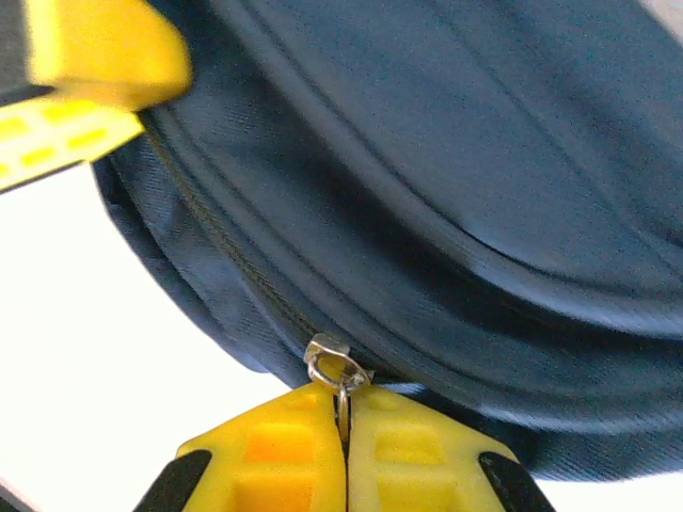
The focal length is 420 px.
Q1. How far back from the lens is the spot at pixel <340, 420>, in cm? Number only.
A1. 7.4

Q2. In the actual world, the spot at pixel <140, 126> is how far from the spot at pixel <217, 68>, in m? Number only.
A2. 0.027

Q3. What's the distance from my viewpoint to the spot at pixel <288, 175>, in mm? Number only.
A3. 101

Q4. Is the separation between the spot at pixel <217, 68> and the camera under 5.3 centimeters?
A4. No.

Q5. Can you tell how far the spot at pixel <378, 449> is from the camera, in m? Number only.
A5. 0.068

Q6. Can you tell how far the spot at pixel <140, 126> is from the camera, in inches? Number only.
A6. 4.3

